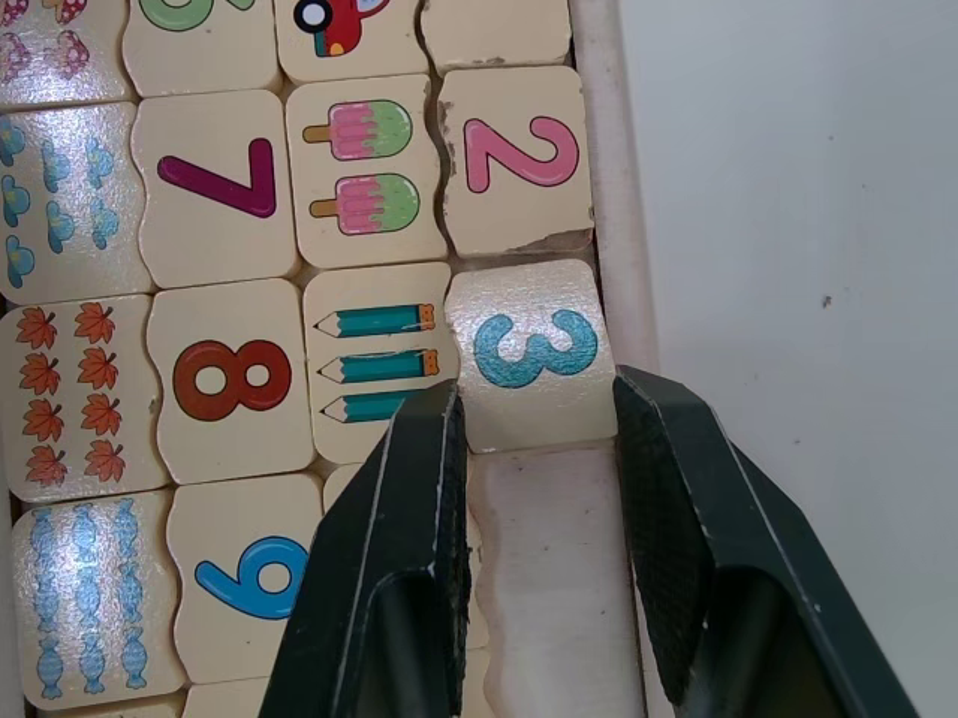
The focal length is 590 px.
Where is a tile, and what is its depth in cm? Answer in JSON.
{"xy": [225, 344], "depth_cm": 10.6}
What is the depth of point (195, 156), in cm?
10.6
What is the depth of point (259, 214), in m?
0.107
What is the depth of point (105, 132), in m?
0.106
